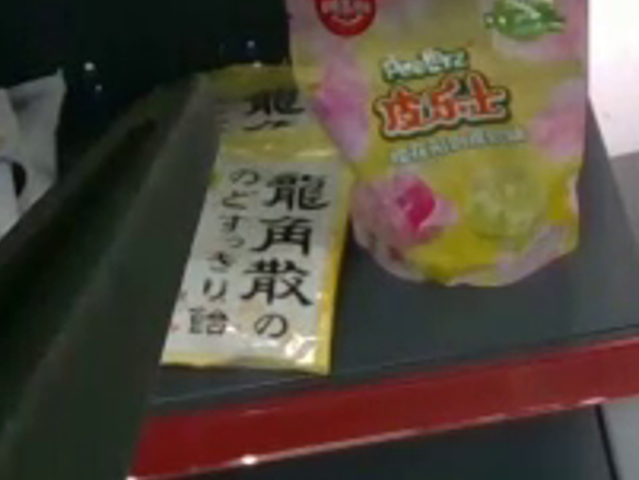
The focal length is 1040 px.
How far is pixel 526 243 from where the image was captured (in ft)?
2.12

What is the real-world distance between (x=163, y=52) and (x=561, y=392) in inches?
15.93

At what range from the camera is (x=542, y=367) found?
0.64 metres

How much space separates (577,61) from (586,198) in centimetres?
16.2

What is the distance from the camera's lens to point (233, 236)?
0.70 meters

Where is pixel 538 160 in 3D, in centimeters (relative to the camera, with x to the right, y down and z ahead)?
(13.1, -4.6, 60.5)

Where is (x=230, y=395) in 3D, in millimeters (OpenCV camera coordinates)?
(-49, 93, 657)

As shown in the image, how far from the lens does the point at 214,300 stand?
0.68m

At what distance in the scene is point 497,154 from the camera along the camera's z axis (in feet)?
1.98

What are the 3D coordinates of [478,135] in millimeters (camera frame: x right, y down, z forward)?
(93, -61, 600)

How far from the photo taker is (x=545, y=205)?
63.0 cm

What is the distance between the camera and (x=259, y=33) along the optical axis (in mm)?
818

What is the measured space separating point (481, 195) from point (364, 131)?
0.08m

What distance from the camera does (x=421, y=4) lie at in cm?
57.4

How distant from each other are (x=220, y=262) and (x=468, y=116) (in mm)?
194

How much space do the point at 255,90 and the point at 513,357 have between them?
296 mm

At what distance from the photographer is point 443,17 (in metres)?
0.57

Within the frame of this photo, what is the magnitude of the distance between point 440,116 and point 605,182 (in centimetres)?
16.7
